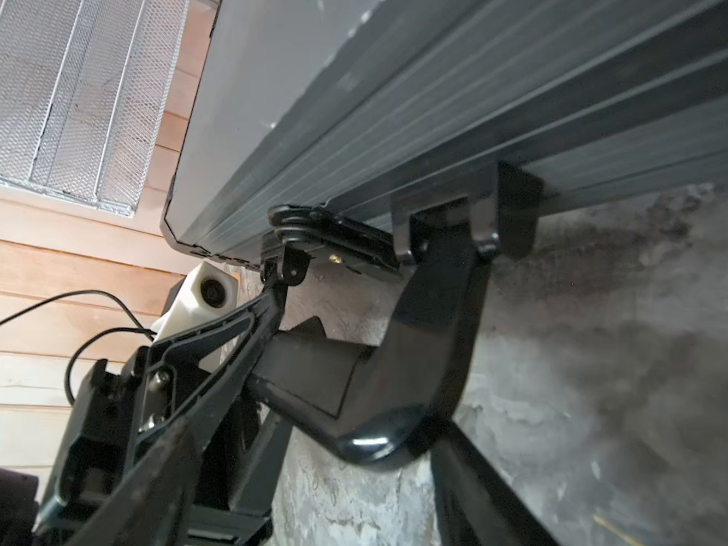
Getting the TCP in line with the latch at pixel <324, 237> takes 0.2 centimeters to the right and 2.9 centimeters up.
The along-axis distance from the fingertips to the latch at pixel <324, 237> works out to 4.9 centimeters.
